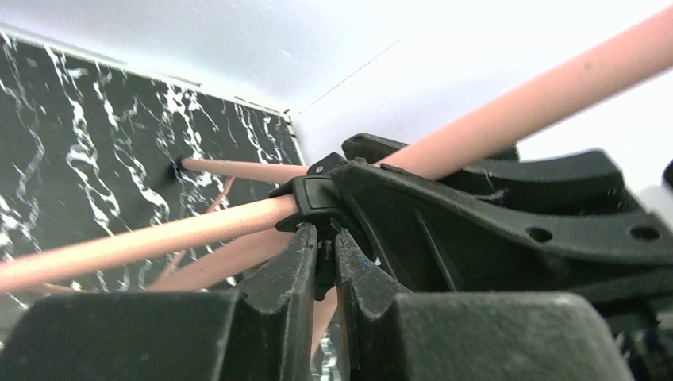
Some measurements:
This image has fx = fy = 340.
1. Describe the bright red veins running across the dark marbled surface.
The veins on the dark marbled surface are white, not red.
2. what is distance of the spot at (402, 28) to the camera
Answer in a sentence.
From the lens, the spot at (402, 28) is about 0.614 metres away.
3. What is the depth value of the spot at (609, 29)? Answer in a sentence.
The range from the camera to the spot at (609, 29) is 0.479 metres.
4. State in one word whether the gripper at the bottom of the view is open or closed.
Closed
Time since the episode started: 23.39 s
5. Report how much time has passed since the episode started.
23.39 s have passed since the episode started.
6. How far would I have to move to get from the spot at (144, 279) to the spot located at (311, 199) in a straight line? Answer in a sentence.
Between the spot at (144, 279) and the spot located at (311, 199), the distance is 0.276 metres.
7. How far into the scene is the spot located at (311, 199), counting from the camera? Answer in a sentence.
Seen from the camera, the spot located at (311, 199) lies at a depth of 0.139 metres.
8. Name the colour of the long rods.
The long rods are a pinkish copper colour.
